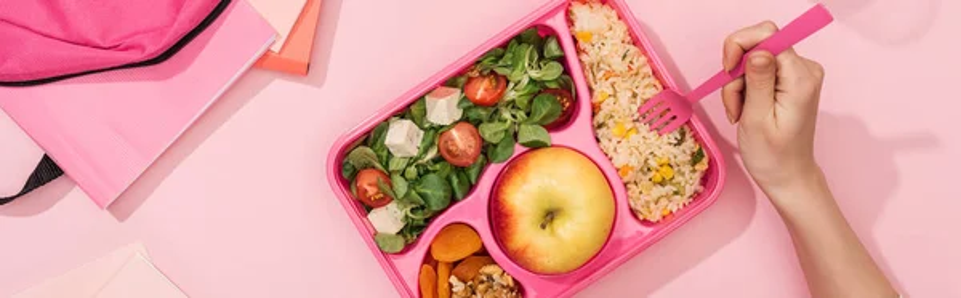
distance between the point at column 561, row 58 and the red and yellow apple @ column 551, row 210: 3.7 inches
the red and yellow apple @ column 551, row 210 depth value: 28.3 inches
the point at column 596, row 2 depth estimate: 29.2 inches
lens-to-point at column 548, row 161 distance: 28.4 inches
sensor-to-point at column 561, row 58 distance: 29.2 inches
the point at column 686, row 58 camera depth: 30.5 inches
